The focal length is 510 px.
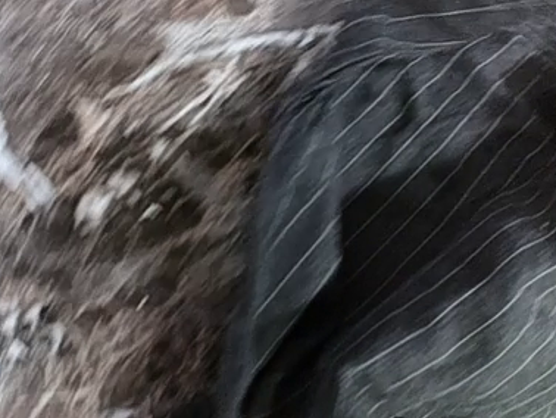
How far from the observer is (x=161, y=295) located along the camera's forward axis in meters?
0.19

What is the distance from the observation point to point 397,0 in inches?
9.44

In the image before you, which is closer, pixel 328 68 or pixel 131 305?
pixel 131 305

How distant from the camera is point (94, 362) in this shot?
17.7 centimetres

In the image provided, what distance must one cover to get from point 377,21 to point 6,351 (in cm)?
22.1

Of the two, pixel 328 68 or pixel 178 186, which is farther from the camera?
pixel 328 68

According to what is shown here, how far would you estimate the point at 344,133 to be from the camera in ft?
0.69

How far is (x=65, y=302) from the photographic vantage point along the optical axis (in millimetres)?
176

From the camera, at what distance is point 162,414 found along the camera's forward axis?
0.18 meters

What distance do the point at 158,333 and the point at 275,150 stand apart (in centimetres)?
8.6

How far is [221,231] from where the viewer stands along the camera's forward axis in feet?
0.66

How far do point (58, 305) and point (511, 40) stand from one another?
0.805 ft

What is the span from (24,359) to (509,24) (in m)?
0.28

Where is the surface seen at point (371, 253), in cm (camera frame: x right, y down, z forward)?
(3.6, 1.7, 19.0)

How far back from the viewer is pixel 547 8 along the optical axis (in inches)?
9.63

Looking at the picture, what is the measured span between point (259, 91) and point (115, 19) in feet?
0.23

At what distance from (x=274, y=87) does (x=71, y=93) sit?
8.6 centimetres

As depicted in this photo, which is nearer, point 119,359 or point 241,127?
point 119,359

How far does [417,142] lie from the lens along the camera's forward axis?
21.0cm

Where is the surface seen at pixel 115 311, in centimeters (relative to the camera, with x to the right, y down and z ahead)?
(-6.1, 3.9, 18.2)

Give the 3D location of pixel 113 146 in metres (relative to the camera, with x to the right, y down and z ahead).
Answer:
(-0.064, -0.024, 0.189)
